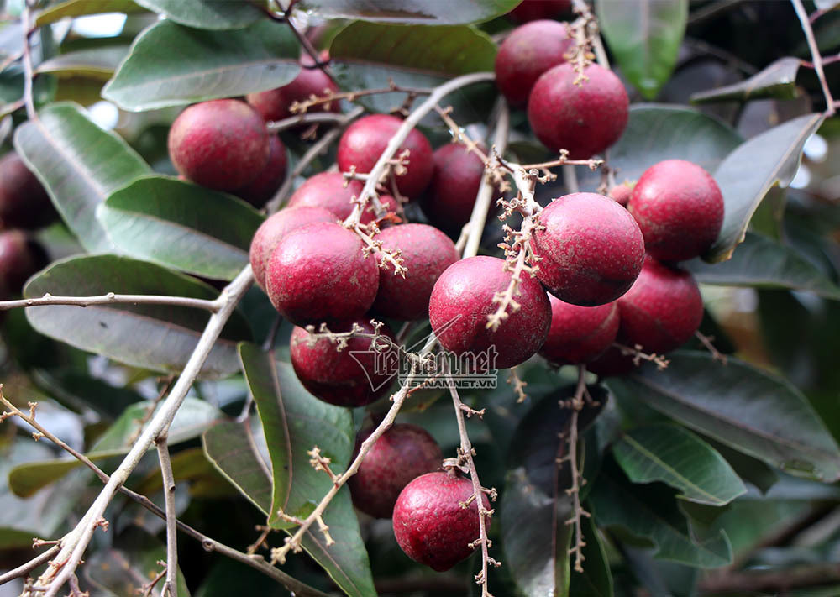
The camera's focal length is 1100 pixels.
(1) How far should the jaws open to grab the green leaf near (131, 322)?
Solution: Around 28 millimetres, I'd say.
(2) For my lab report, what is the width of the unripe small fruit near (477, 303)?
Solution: Best guess: 26 millimetres.
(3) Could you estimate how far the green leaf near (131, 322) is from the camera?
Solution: Roughly 302 millimetres from the viewpoint.
